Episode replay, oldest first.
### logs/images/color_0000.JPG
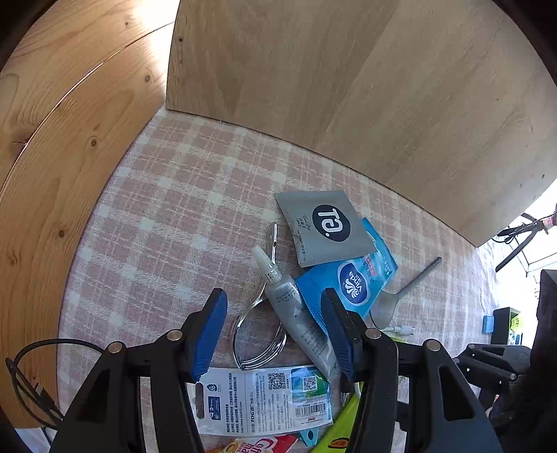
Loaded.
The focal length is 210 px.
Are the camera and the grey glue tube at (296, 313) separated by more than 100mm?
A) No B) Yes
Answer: B) Yes
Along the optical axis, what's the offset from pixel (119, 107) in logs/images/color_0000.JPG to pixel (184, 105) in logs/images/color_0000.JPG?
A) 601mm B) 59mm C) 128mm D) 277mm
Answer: B) 59mm
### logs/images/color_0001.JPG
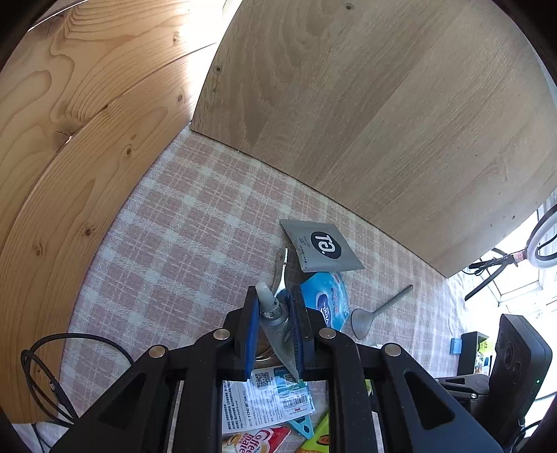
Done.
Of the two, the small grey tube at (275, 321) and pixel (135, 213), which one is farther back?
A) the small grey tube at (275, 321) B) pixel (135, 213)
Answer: B) pixel (135, 213)
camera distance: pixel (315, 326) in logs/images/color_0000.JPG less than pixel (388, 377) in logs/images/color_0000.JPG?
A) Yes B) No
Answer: B) No
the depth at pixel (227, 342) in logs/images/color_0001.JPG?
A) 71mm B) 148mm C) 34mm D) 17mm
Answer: A) 71mm
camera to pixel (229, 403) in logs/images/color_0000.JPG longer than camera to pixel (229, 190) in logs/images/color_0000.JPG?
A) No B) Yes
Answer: A) No
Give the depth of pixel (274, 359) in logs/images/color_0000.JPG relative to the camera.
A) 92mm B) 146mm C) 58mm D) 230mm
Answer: B) 146mm
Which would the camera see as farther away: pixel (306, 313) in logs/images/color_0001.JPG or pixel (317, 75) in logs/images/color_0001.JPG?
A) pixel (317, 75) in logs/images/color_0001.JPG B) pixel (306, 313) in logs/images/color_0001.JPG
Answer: A) pixel (317, 75) in logs/images/color_0001.JPG
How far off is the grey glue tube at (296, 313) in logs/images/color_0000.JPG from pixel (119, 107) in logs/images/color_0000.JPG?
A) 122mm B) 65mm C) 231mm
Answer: C) 231mm
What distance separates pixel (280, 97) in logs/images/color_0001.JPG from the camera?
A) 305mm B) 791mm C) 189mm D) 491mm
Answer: C) 189mm
